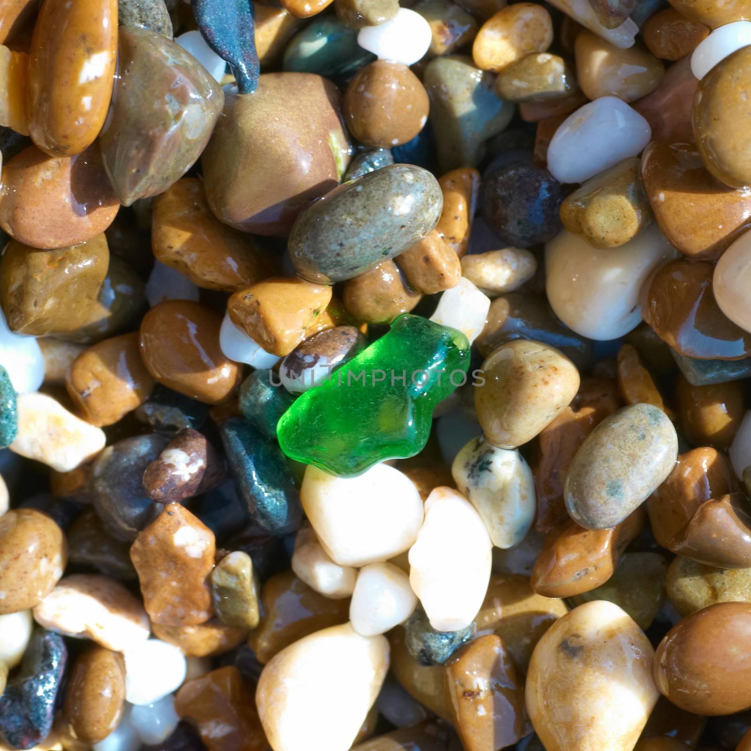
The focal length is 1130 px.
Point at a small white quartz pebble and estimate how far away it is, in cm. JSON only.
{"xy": [450, 561], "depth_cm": 13.2}
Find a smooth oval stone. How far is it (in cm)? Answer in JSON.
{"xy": [161, 124], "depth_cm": 12.1}
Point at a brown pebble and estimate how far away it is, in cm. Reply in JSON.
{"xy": [176, 568], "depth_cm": 13.7}
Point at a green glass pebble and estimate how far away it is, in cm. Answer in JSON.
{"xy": [377, 400], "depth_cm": 13.0}
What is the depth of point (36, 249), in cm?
13.3
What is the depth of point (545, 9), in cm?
13.7
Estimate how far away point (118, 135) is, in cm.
12.4
